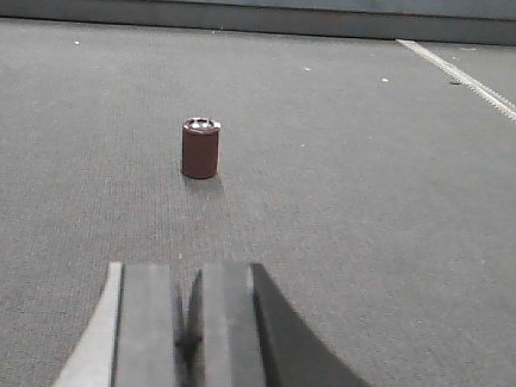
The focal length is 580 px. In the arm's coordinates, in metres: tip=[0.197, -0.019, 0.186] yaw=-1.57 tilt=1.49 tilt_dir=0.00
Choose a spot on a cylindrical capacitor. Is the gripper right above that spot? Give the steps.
Cylindrical capacitor: at (200, 130)
Spot straight below the gripper: (185, 291)
Offset right in the picture ~ 0.019 m
Offset up in the picture ~ 0.324 m
Picture right, in the arm's axes = (cos(yaw), sin(yaw)) = (cos(-1.57), sin(-1.57)) = (0.001, -1.000)
Picture up, in the arm's axes = (-sin(yaw), cos(yaw)) = (1.000, 0.001)
Move = offset right * picture right + offset up * picture up = 0.019 * (0.001, -1.000) + 0.324 * (1.000, 0.001) = (0.324, -0.019) m
Goal = tip + move = (0.197, -0.019) + (0.324, -0.019) = (0.521, -0.038) m
Distance to move = sqrt(0.324**2 + (-0.019)**2) = 0.325 m
Lined up (within 0.02 m)? 0.325 >= 0.02, so no
